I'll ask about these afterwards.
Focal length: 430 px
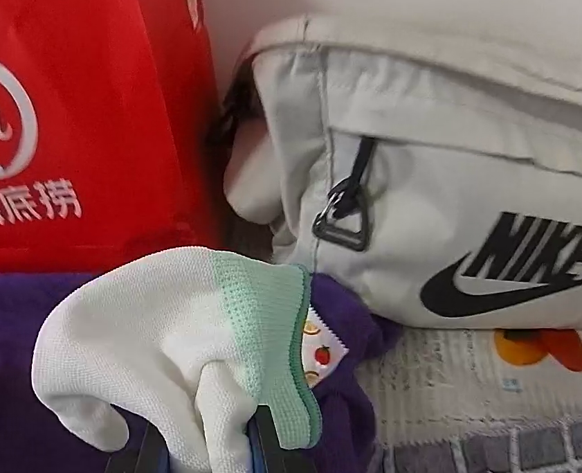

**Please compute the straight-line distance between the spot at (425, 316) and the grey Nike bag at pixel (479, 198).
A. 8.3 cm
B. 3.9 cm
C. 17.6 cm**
A

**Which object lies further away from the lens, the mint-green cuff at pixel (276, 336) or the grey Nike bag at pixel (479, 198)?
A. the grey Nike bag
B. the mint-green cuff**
A

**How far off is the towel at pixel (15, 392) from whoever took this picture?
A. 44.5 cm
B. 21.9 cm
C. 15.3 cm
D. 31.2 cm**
B

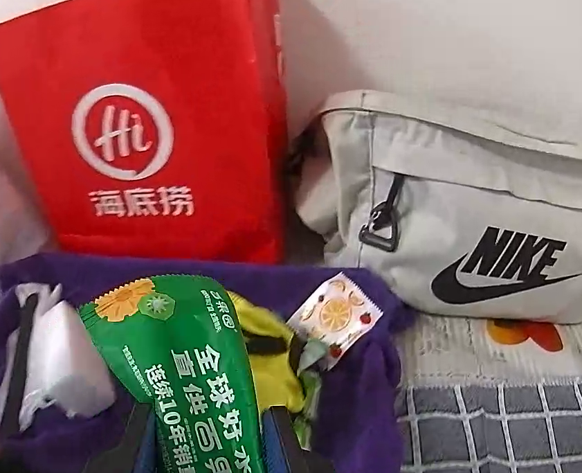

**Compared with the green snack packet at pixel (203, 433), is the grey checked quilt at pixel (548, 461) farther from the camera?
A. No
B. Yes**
B

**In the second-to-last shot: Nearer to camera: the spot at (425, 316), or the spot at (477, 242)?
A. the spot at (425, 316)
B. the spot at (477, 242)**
B

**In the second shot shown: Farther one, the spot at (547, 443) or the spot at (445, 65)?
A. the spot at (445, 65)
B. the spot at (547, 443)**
A

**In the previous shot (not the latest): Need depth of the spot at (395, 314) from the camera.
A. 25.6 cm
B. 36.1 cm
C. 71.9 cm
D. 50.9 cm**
A

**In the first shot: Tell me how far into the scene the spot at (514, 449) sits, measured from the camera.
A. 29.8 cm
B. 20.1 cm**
B

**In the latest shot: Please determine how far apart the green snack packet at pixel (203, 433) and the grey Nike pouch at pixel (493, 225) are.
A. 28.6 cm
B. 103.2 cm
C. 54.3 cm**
A

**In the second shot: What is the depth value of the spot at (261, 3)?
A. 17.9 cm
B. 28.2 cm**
B

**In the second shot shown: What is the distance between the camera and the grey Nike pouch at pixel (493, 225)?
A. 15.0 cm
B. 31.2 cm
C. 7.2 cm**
B

